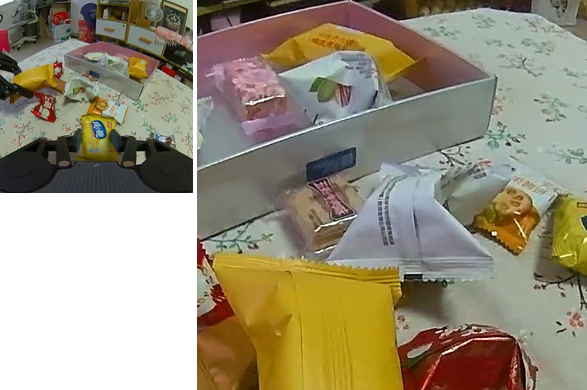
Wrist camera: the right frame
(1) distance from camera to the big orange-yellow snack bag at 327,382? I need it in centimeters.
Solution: The big orange-yellow snack bag at 327,382 sits about 11.7cm away.
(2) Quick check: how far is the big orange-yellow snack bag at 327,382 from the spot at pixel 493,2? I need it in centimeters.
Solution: 174.0cm
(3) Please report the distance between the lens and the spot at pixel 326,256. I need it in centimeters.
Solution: Maybe 24.3cm.
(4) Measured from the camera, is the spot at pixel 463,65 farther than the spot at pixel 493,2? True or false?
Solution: false
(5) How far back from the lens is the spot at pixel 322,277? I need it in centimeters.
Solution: Maybe 15.0cm.
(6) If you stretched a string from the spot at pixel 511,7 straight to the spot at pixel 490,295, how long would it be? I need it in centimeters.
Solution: Approximately 157.7cm.
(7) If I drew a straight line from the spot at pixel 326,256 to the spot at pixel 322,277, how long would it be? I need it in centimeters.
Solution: ~9.4cm
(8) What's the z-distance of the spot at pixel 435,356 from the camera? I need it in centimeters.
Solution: The spot at pixel 435,356 sits about 17.2cm away.
